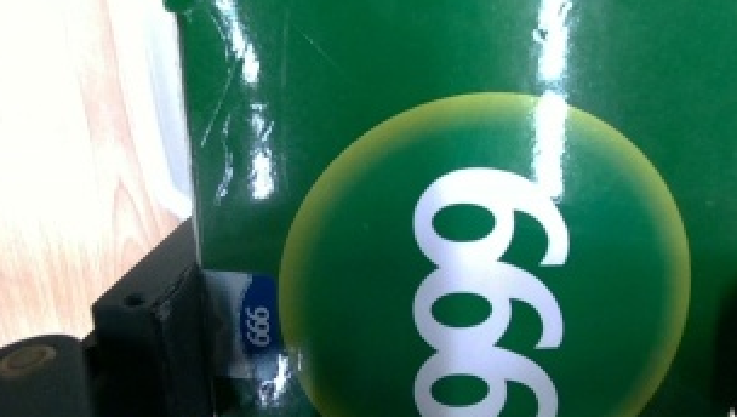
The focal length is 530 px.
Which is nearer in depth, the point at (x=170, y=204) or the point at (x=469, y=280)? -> The point at (x=469, y=280).
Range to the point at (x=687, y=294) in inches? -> ~2.6 in.
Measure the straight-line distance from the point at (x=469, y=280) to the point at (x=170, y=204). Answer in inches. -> ~10.3 in.
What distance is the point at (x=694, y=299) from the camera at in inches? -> ~2.6 in.
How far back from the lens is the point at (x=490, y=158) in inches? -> ~2.5 in.
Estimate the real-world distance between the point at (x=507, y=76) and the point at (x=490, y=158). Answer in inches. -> ~0.4 in.
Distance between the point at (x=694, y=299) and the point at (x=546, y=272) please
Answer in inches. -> ~0.8 in.
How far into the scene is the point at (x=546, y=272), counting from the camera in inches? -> ~2.6 in.
